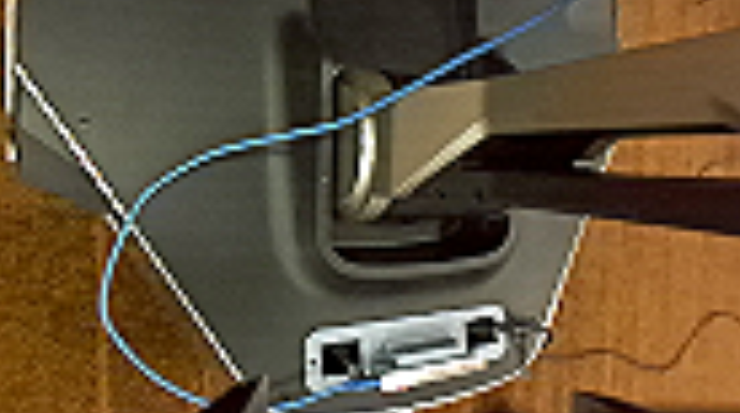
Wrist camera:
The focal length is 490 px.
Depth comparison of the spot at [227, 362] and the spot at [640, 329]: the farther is the spot at [640, 329].
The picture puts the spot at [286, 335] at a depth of 41.5 cm.
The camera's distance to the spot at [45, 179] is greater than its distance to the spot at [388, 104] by 6.2 cm.
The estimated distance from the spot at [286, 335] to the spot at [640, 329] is 105.0 cm.
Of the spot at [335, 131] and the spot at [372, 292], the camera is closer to the spot at [335, 131].
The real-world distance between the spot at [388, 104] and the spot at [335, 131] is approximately 5.7 cm.
